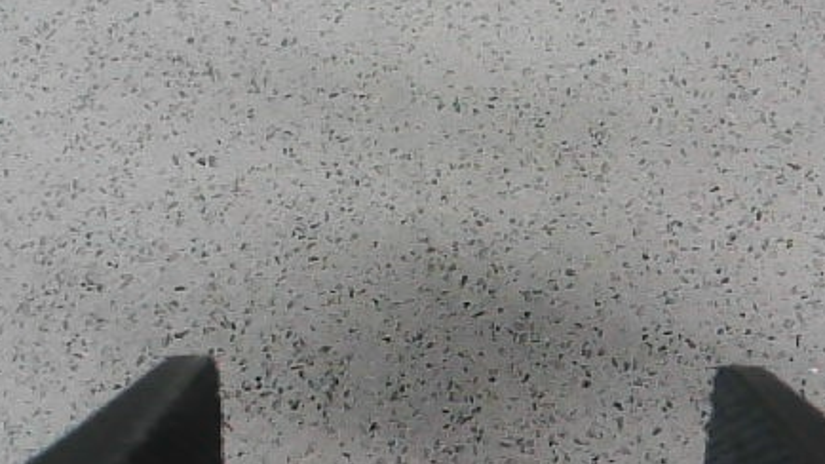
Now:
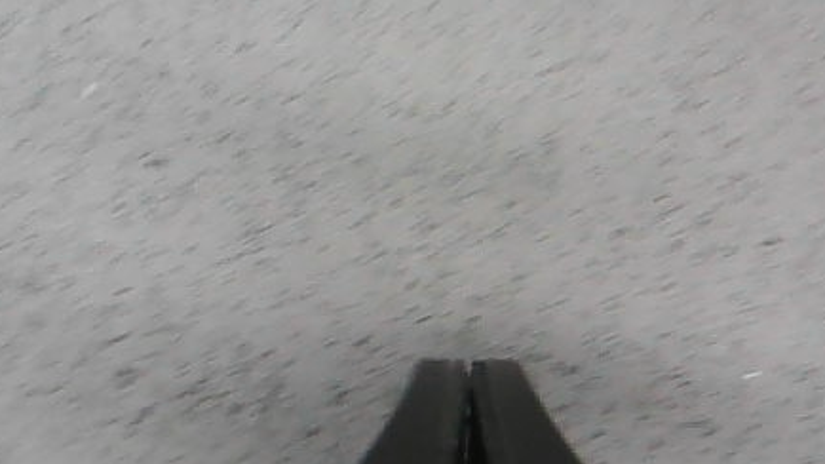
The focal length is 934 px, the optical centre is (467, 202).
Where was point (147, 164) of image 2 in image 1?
[192, 163]
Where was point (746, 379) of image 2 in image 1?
[808, 374]
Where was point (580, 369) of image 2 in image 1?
[636, 366]
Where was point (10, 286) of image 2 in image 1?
[59, 287]
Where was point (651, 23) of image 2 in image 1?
[699, 10]
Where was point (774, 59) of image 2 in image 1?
out of view
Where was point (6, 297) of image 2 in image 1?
[55, 299]
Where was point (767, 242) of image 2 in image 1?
out of view
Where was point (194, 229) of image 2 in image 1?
[241, 227]
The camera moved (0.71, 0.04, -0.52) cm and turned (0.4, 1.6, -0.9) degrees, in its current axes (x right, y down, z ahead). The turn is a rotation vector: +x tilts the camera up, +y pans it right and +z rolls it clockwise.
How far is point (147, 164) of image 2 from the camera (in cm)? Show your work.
Match in image 1: (192, 163)
Lens distortion: small
Without the rotation = (192, 163) rotated by (-0.4, -1.6, 0.9) degrees = (164, 165)
Shift in x = 164 - 147 = 17 px
Pixels from centre = 164 - 467 = -303 px
Depth = (focal length * move right - pixels from centre * move ahead) / shift = (934 * 0.71 - (-303) * (-0.52)) / 17 = (663.14 - 157.56) / 17 = 505.58 / 17 = 29.7 cm
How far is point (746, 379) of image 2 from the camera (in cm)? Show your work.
Match in image 1: (808, 374)
Lens distortion: small
Without the rotation = (808, 374) rotated by (-0.4, -1.6, 0.9) degrees = (776, 384)
Shift in x = 776 - 746 = 30 px
Pixels from centre = 776 - 467 = 309 px
Depth = (focal length * move right - pixels from centre * move ahead) / shift = (934 * 0.71 - 309 * (-0.52)) / 30 = (663.14 - (-160.68)) / 30 = 823.82 / 30 = 27.5 cm
